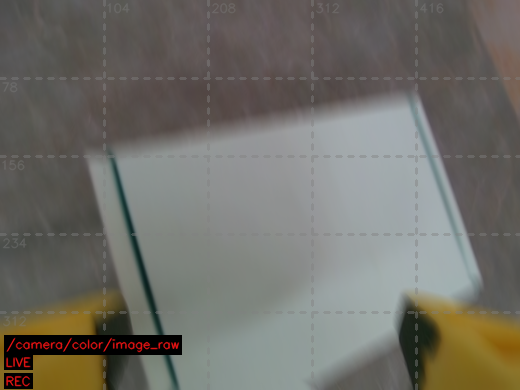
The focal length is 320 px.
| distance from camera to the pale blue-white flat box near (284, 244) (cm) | 12 |
